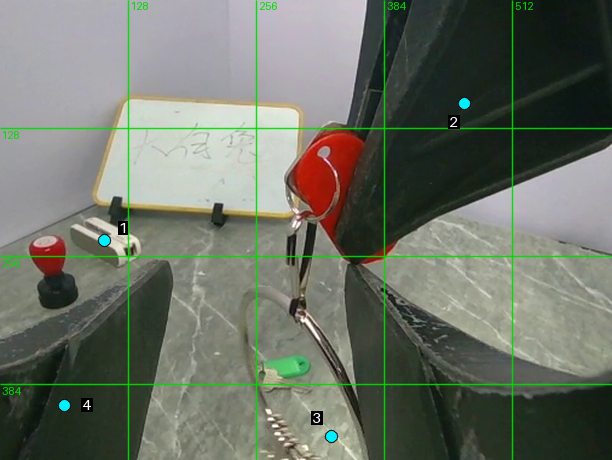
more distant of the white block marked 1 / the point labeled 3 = The white block marked 1
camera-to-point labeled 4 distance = 7.2 centimetres
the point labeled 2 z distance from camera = 11.8 centimetres
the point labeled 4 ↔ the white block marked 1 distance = 55.1 centimetres
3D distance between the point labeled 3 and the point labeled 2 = 33.5 centimetres
